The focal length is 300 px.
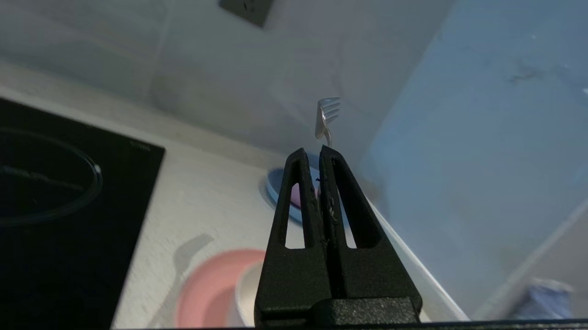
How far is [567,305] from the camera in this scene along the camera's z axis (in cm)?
40.9

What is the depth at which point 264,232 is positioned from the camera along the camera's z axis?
436 mm

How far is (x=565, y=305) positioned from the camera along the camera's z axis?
40.9cm

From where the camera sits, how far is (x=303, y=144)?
739 mm

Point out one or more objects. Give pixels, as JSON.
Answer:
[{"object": "slim grey metal fork", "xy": [327, 116]}, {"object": "salmon-pink round plate", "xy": [209, 287]}, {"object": "white desk", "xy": [202, 201]}]
